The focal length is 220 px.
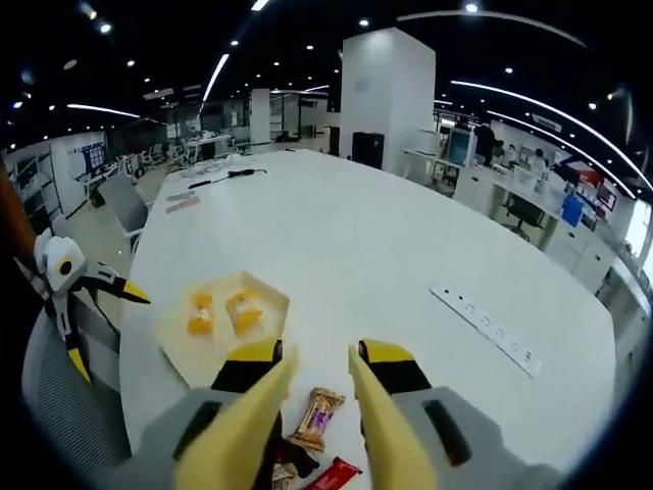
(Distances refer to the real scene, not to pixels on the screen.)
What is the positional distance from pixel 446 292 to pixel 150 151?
7629mm

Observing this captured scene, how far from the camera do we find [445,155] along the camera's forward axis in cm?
201.7

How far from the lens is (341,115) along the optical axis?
2927 millimetres

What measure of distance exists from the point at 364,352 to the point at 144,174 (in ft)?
24.086

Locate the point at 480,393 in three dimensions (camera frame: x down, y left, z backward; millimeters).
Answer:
(212, -228, -193)

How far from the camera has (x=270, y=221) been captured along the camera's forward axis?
0.596m

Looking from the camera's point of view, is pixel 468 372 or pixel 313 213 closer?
pixel 468 372

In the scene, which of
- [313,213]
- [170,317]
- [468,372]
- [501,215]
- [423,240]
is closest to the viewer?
[468,372]

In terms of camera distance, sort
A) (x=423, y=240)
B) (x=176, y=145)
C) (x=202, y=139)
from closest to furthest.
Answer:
(x=423, y=240) → (x=202, y=139) → (x=176, y=145)

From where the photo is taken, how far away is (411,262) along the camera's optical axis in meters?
0.454

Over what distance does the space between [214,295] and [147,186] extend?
5252 millimetres

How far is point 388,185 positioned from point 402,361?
0.950m

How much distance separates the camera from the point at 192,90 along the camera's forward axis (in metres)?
4.211

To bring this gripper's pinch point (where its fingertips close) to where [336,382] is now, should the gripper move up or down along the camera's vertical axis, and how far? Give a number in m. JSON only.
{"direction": "down", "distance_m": 0.119}

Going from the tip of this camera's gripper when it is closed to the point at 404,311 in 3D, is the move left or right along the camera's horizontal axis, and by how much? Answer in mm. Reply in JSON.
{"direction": "right", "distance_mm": 129}

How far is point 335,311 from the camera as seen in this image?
0.341m

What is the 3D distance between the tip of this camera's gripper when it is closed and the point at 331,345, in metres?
0.181

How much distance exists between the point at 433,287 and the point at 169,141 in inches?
291.19

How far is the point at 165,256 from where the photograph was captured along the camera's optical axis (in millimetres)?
440

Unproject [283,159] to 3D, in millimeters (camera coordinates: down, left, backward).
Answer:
(-599, 271, -1366)

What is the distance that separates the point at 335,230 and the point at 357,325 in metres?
0.297

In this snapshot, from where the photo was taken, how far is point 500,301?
0.338m

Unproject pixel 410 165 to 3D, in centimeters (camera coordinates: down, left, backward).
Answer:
(-117.0, -125.6, -274.4)

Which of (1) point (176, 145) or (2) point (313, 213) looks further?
(1) point (176, 145)

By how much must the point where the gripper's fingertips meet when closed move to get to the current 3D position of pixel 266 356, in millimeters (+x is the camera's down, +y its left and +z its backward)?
(-6, 36, 42)

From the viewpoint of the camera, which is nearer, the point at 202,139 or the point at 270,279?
the point at 270,279

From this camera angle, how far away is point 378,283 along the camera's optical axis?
1.307 feet
